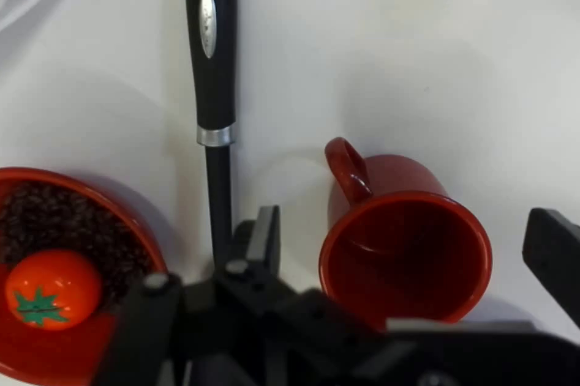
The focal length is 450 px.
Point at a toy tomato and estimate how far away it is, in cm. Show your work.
Location: (53, 282)
Edge pixels: (53, 249), (53, 330)
Span in the image = 330 - 249 = 81 px
True span ≈ 5.4 cm
Distance = focal length * true span / span in the image = 450 * 5.4 / 81 = 30.0 cm
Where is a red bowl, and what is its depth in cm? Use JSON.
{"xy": [48, 358], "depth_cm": 30.2}
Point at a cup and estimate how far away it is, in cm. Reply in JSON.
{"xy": [404, 257], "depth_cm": 30.7}
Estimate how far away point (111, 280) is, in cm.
33.7
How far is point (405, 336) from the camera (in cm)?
9.6
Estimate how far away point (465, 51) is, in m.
0.289
